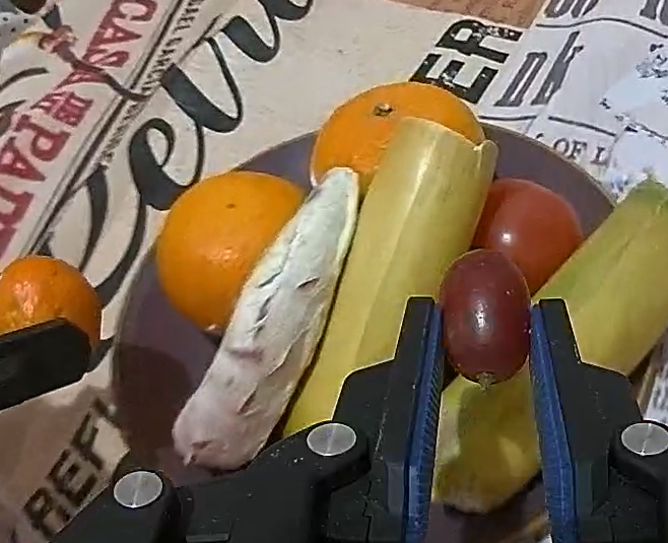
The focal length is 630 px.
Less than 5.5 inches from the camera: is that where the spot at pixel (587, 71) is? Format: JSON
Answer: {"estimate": false}
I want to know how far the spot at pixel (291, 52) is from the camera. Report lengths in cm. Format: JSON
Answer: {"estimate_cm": 34.0}
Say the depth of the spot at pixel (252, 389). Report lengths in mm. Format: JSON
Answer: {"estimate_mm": 167}
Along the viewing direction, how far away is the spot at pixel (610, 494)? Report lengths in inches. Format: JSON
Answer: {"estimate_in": 2.8}
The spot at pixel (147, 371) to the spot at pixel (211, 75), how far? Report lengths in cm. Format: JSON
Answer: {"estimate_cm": 18.0}
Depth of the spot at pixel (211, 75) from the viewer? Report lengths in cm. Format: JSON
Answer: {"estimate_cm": 33.5}
